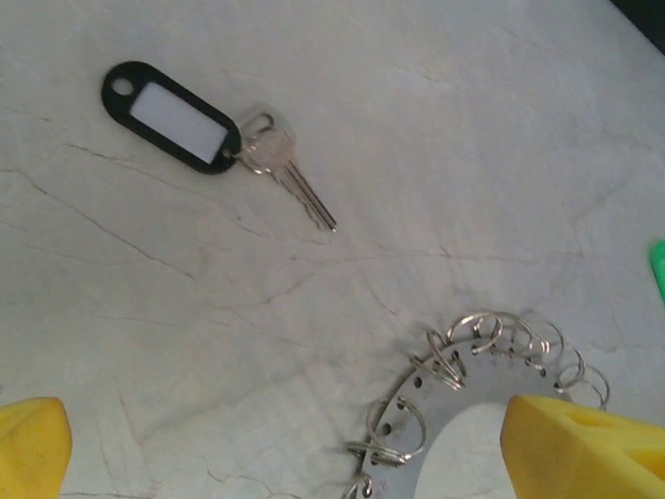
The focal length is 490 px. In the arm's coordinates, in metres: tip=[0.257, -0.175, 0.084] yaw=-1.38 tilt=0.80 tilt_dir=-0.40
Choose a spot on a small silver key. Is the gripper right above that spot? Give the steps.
Small silver key: at (267, 146)
Going straight down, the gripper lands at: (177, 388)
Gap right in the image: about 0.029 m
Gap up in the image: about 0.083 m
Image right, in the arm's axes = (cos(yaw), sin(yaw)) = (cos(-1.38), sin(-1.38)) = (0.190, -0.982)
Image up, in the arm's axes = (-sin(yaw), cos(yaw)) = (0.982, 0.190)
Move = gap right * image right + gap up * image up = 0.029 * (0.190, -0.982) + 0.083 * (0.982, 0.190) = (0.087, -0.013) m
Target = tip + move = (0.257, -0.175) + (0.087, -0.013) = (0.344, -0.188) m
Distance to move = sqrt(0.087^2 + (-0.013)^2) = 0.088 m
Lined up (within 0.02 m)? 0.088 >= 0.02, so no
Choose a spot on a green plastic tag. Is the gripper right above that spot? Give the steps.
Green plastic tag: at (664, 256)
Going straight down, the gripper lands at: (177, 388)
Gap right in the image: about 0.286 m
Gap up in the image: about 0.057 m
Image right, in the arm's axes = (cos(yaw), sin(yaw)) = (cos(-1.38), sin(-1.38)) = (0.190, -0.982)
Image up, in the arm's axes = (-sin(yaw), cos(yaw)) = (0.982, 0.190)
Move = gap right * image right + gap up * image up = 0.286 * (0.190, -0.982) + 0.057 * (0.982, 0.190) = (0.110, -0.270) m
Target = tip + move = (0.257, -0.175) + (0.110, -0.270) = (0.367, -0.445) m
Distance to move = sqrt(0.110^2 + (-0.270)^2) = 0.292 m
Lined up (within 0.02 m)? 0.292 >= 0.02, so no
